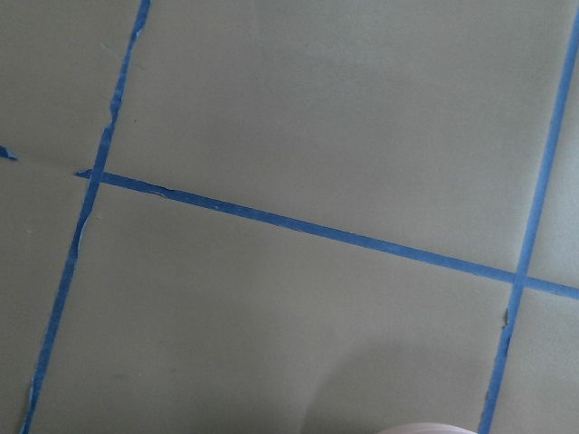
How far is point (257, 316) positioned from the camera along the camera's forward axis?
1.254 ft

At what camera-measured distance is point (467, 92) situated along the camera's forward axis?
39.4 cm

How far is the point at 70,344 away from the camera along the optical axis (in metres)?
0.38

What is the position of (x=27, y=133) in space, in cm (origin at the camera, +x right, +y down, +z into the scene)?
(-24.2, -7.6, 38.4)

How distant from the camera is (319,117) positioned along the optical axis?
1.280 feet

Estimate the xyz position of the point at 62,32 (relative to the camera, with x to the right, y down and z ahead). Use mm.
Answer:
(-212, -171, 388)

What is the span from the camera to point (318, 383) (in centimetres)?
38.1

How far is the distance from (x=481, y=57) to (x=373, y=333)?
279mm

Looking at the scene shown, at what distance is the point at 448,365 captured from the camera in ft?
1.26

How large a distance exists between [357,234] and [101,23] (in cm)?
30.9

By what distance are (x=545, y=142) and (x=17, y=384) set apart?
1.754 ft

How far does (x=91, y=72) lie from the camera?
1.270 ft

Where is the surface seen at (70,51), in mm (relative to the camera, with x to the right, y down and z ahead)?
(-205, -153, 388)

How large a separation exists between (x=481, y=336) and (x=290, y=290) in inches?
7.14

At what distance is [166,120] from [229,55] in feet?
0.28

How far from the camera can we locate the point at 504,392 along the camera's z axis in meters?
0.39

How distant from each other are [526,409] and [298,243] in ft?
0.86

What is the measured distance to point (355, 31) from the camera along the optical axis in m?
0.39
